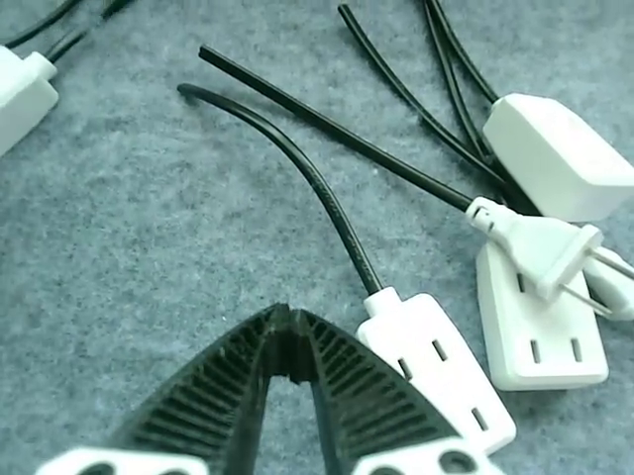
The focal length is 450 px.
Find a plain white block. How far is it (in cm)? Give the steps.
Pixel: (569, 152)
Edge pixels: (496, 103), (611, 211)
Span in the image = √((611 − 496)² + (211 − 103)²) = 158 px
Physical span ≈ 5.6 cm
Distance = focal length × physical span / span in the image = 450 × 5.6 / 158 = 15.9 cm
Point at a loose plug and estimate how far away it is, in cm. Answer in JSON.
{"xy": [540, 247], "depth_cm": 13.6}
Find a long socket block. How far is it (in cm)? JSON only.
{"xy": [436, 372], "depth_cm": 13.5}
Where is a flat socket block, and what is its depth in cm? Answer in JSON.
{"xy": [540, 340], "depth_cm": 13.9}
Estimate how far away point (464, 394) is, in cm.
13.3
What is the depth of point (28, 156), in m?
0.187
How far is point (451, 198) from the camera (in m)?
0.165
